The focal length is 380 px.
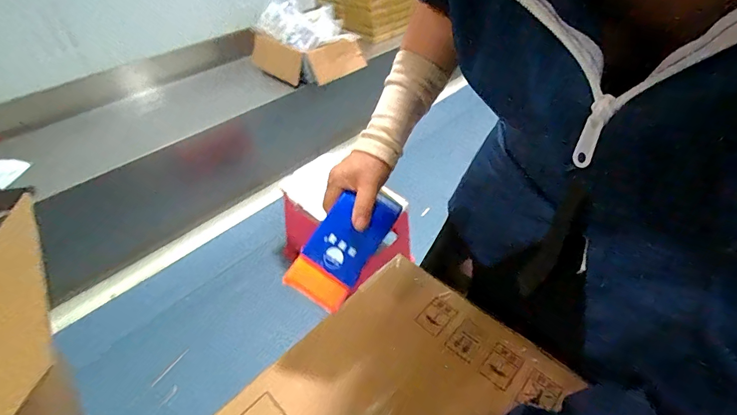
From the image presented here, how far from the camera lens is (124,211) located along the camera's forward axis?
1113 mm

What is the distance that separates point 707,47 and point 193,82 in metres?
1.59

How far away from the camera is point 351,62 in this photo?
1365 millimetres

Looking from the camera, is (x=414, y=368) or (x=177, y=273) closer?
(x=414, y=368)

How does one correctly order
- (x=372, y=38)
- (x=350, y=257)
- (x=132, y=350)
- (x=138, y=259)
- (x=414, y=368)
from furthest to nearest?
(x=372, y=38) > (x=138, y=259) > (x=132, y=350) > (x=414, y=368) > (x=350, y=257)

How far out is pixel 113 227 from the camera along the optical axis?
109.6cm

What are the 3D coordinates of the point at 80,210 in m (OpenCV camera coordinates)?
(-0.746, 0.007, 0.995)

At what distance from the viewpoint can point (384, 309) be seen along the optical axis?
1.784 feet

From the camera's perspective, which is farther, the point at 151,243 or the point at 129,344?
the point at 151,243

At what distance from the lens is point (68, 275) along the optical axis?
1.03 m

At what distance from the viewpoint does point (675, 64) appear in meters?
0.15

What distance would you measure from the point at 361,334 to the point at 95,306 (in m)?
1.00

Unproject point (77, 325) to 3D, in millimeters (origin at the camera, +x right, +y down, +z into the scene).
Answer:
(-793, 320, 1047)

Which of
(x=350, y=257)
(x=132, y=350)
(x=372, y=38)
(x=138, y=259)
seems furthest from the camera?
(x=372, y=38)

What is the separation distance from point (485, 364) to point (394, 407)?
5.12 inches

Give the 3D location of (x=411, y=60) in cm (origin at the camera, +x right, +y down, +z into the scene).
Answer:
(5.1, -17.4, 44.7)

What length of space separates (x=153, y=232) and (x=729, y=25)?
1.35 m

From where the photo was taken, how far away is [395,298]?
0.56m

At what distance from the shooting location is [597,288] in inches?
18.33

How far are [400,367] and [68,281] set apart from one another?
1.02m

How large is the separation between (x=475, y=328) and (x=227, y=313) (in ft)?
2.82

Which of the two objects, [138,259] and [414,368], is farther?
[138,259]

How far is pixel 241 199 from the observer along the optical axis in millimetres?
1377
